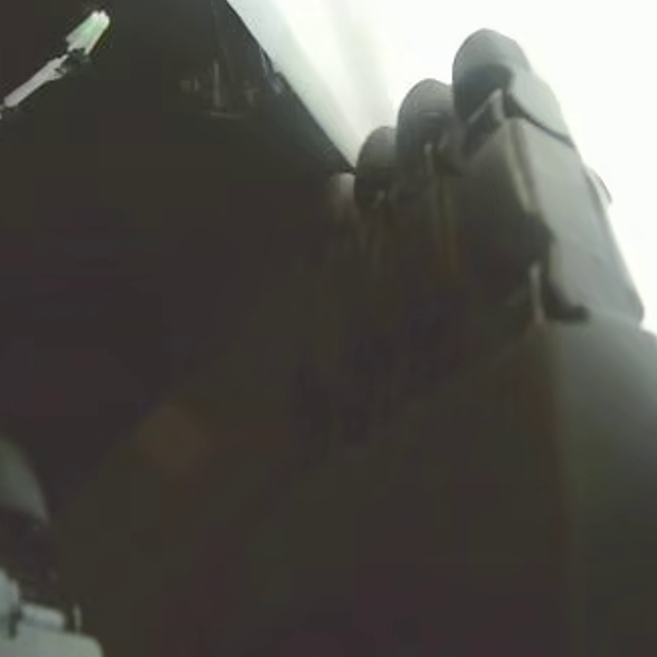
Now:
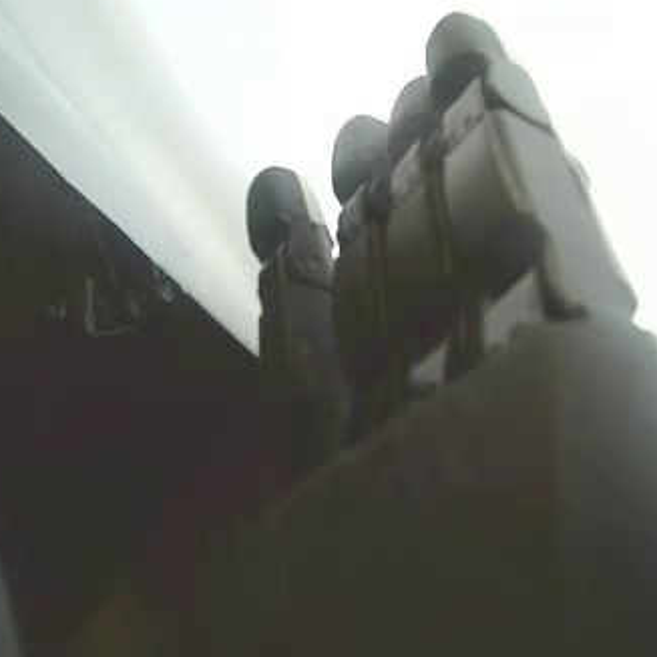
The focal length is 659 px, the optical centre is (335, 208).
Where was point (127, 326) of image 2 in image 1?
[241, 110]
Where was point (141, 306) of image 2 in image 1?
[254, 94]
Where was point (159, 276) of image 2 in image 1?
[270, 69]
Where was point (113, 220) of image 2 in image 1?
[237, 12]
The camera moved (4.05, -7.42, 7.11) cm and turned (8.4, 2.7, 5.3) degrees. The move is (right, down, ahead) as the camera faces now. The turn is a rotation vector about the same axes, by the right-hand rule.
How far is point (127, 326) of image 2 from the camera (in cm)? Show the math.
In image 1: (241, 110)
Lens distortion: small
Without the rotation = (241, 110) rotated by (-8.4, -2.7, -5.3) degrees = (206, 217)
Disparity in y = 217 - 326 = -109 px
Pixels from centre = 217 - 208 = 9 px
Depth = (focal length * move down - pixels from centre * move ahead) / disparity = (659 * (-7.42) - 9 * 7.11) / (-109) = (-4889.78 - 63.99) / (-109) = -4953.77 / (-109) = 45.4 cm
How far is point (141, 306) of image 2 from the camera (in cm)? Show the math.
In image 1: (254, 94)
Lens distortion: small
Without the rotation = (254, 94) rotated by (-8.4, -2.7, -5.3) degrees = (218, 200)
Disparity in y = 200 - 306 = -106 px
Pixels from centre = 200 - 208 = -8 px
Depth = (focal length * move down - pixels from centre * move ahead) / disparity = (659 * (-7.42) - (-8) * 7.11) / (-106) = (-4889.78 - (-56.88)) / (-106) = -4832.9 / (-106) = 45.6 cm
